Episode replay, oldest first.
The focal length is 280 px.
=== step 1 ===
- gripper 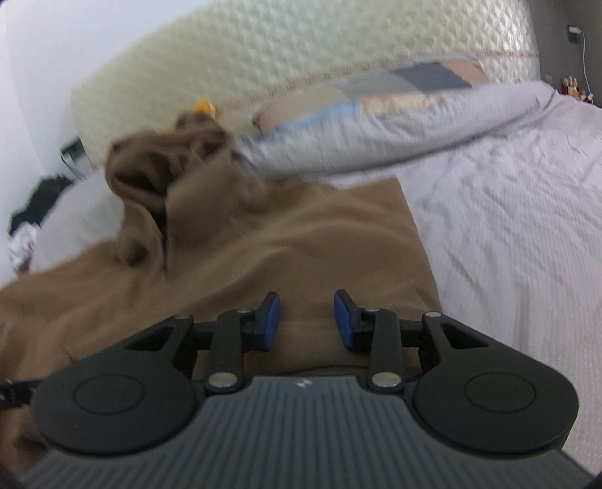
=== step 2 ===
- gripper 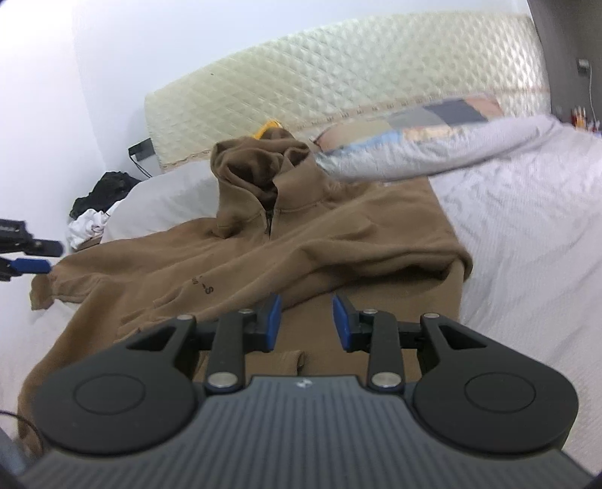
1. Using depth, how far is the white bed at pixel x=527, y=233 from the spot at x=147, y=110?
1.306 metres
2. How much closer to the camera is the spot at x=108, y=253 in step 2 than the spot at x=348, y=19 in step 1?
0.102 metres
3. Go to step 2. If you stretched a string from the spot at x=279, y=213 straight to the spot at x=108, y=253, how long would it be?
0.397 metres
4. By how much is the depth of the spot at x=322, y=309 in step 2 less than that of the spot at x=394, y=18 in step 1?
0.315 metres
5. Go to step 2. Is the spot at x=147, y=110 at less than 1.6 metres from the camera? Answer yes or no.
yes
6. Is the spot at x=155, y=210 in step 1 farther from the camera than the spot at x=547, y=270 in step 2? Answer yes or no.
yes
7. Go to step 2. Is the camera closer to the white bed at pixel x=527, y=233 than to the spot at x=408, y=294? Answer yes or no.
no
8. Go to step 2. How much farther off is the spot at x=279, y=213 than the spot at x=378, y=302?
0.214 metres
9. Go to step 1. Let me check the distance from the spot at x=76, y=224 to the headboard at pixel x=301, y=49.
0.763 metres
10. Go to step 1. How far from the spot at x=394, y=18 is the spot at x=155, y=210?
0.806 metres
